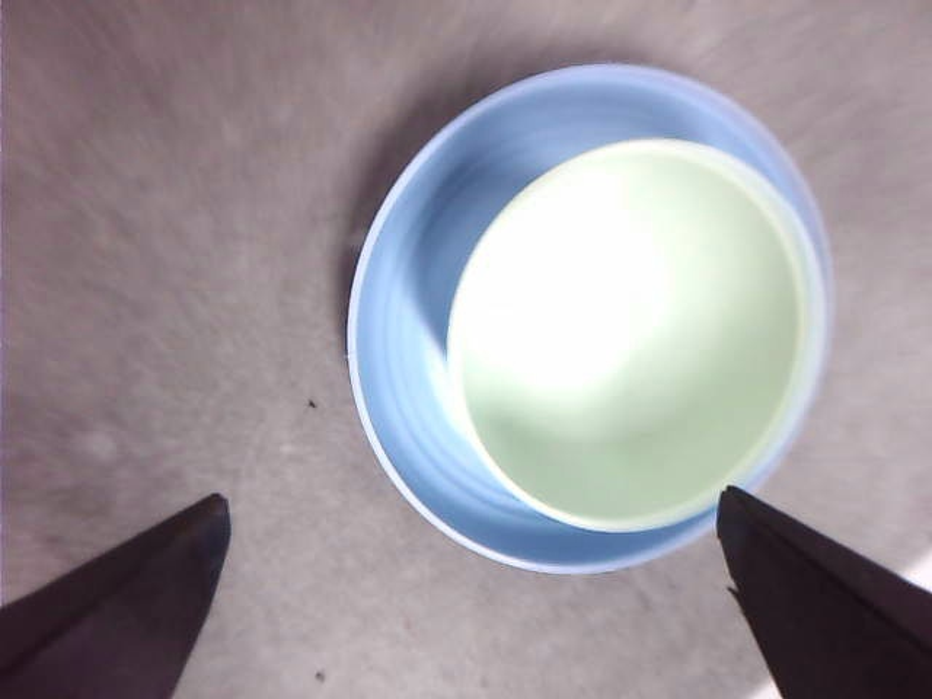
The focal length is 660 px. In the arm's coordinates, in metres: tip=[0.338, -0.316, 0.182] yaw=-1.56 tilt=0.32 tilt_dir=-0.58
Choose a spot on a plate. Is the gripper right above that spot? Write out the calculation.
Plate: at (409, 335)
Spot straight below the gripper: (413, 388)
Offset right in the picture ≈ -0.002 m
Offset up in the picture ≈ 0.022 m
Picture right, in the arm's axes = (cos(yaw), sin(yaw)) = (cos(-1.56), sin(-1.56)) = (0.011, -1.000)
Picture up, in the arm's axes = (-sin(yaw), cos(yaw)) = (1.000, 0.011)
Move = offset right × picture right + offset up × picture up = -0.002 × (0.011, -1.000) + 0.022 × (1.000, 0.011) = (0.022, 0.002) m
Target = tip + move = (0.338, -0.316) + (0.022, 0.002) = (0.360, -0.314) m
Distance to move = √(0.022² + 0.002²) = 0.022 m
Lined up (within 0.02 m)? 0.022 ≥ 0.02, so no
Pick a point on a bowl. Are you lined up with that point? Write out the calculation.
Bowl: at (634, 328)
Spot straight below the gripper: (413, 388)
Offset right in the picture ≈ 0.098 m
Offset up in the picture ≈ 0.023 m
Picture right, in the arm's axes = (cos(yaw), sin(yaw)) = (cos(-1.56), sin(-1.56)) = (0.011, -1.000)
Picture up, in the arm's axes = (-sin(yaw), cos(yaw)) = (1.000, 0.011)
Move = offset right × picture right + offset up × picture up = 0.098 × (0.011, -1.000) + 0.023 × (1.000, 0.011) = (0.024, -0.098) m
Target = tip + move = (0.338, -0.316) + (0.024, -0.098) = (0.362, -0.414) m
Distance to move = √(0.024² + (-0.098)²) = 0.101 m
Lined up (within 0.02 m)? 0.101 ≥ 0.02, so no
